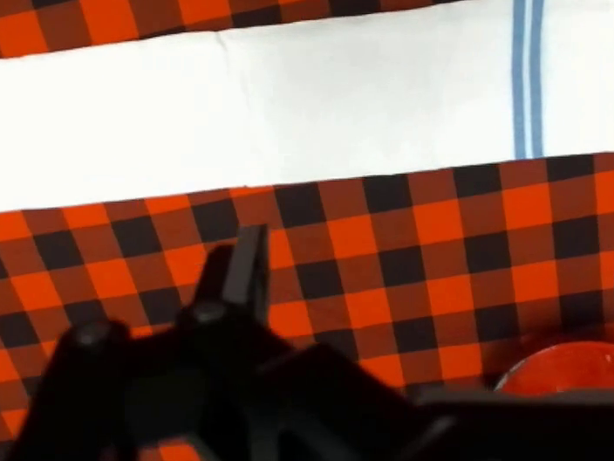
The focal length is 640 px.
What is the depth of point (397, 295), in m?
0.62
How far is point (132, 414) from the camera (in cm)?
10.6
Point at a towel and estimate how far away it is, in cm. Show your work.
Location: (371, 95)
Edges: (238, 29), (254, 187)
Apparent span = √((254 - 238)² + (187 - 29)²) = 159 px
Real span ≈ 14.2 cm
Distance from the camera = focal length · real span / apparent span = 640 · 14.2 / 159 = 57.2 cm
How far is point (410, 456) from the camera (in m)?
0.08
